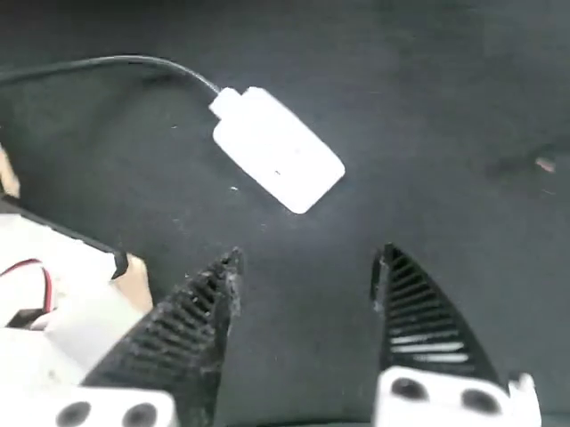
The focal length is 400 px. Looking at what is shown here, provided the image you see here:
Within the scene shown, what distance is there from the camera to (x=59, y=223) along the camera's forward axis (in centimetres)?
19.2

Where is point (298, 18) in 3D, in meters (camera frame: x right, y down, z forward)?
(0.008, -0.076, 0.164)

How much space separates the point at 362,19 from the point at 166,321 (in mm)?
139

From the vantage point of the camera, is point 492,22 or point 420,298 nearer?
point 420,298

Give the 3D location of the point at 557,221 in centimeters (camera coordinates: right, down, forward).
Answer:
(14.4, 0.7, 21.0)

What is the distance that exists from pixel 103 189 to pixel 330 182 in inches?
4.15

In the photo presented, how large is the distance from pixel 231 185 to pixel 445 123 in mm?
102

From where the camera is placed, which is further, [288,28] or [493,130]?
[493,130]

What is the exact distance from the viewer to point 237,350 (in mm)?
230

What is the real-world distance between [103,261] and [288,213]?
9.2cm

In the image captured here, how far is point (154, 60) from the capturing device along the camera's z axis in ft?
0.545

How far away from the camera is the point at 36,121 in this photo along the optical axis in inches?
6.79

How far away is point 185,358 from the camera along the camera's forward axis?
89 millimetres

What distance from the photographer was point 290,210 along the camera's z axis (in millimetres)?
197

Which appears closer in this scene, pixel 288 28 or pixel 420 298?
pixel 420 298

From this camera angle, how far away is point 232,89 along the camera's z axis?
17.2 centimetres

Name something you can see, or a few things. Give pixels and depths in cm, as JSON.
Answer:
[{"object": "smooth white oblong block", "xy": [278, 149], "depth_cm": 18.2}]

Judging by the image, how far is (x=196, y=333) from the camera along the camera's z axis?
9.5cm
